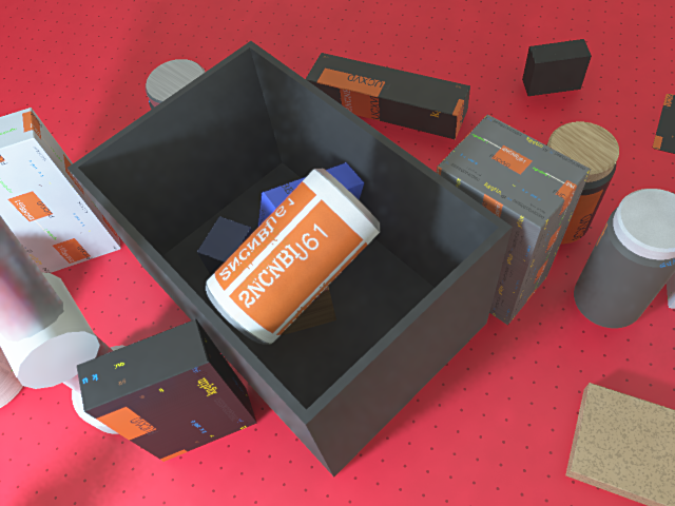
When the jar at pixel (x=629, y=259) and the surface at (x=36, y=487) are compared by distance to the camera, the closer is the jar at pixel (x=629, y=259).
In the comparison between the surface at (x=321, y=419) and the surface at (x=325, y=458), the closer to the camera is the surface at (x=321, y=419).
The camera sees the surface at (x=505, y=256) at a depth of 496 millimetres.
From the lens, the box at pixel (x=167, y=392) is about 437 millimetres away.
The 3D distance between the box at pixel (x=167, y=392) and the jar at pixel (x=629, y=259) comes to 359 millimetres.
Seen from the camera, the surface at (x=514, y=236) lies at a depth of 466 millimetres.
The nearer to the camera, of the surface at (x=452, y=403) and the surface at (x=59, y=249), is the surface at (x=452, y=403).
